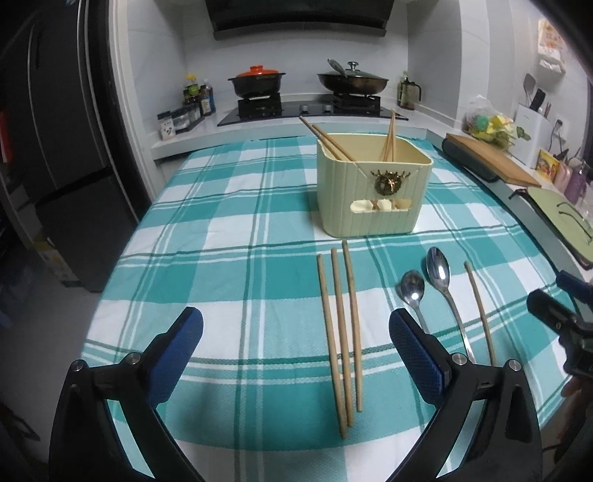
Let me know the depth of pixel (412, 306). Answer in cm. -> 24.7
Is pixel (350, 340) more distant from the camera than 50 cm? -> No.
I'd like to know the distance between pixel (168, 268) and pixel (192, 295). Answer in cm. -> 7.6
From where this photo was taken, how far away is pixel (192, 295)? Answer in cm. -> 27.7
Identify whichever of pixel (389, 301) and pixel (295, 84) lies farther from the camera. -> pixel (295, 84)
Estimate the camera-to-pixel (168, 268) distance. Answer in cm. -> 31.3
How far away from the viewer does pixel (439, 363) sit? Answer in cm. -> 6.2
